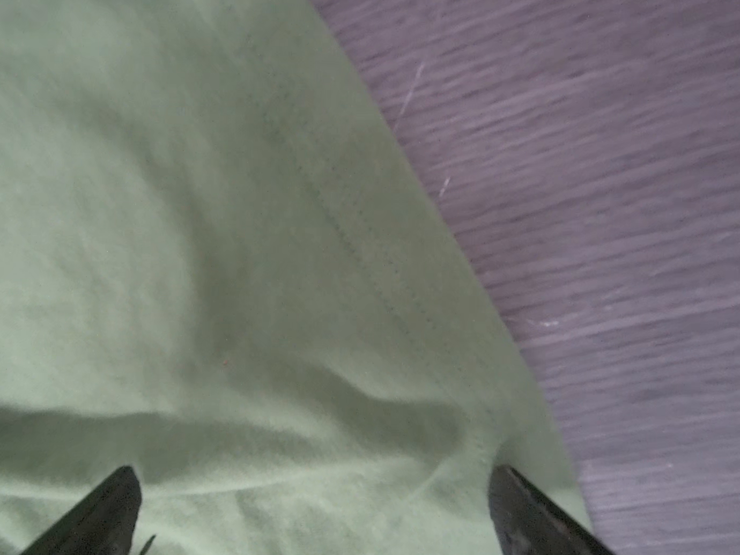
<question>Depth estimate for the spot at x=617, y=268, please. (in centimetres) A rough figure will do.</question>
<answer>About 9 cm from the camera.</answer>
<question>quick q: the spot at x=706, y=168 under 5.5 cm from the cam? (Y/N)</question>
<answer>N</answer>
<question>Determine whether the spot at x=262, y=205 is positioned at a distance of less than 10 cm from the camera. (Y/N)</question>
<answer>Y</answer>
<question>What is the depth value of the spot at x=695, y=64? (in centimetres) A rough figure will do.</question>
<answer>Looks like 8 cm.</answer>
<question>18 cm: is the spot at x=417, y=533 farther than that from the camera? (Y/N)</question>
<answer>N</answer>
